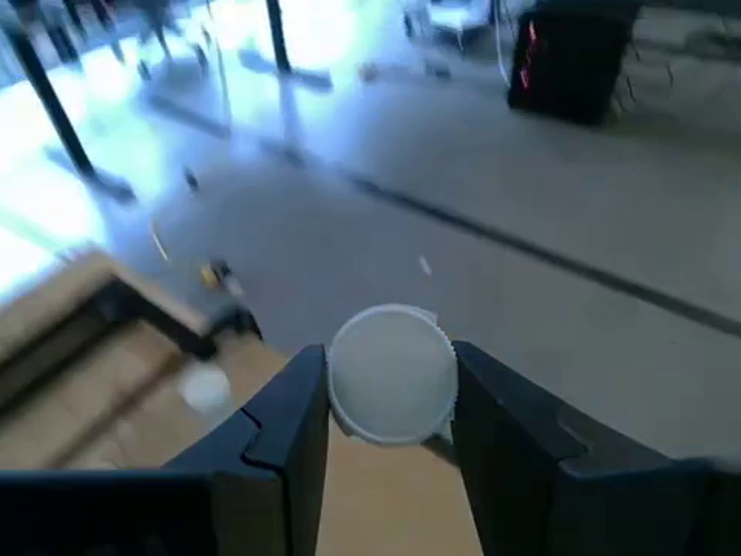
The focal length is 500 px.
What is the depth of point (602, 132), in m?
2.32
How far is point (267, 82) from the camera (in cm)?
291.2
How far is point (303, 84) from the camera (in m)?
2.87
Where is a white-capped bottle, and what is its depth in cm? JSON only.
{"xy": [391, 376], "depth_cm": 9.0}
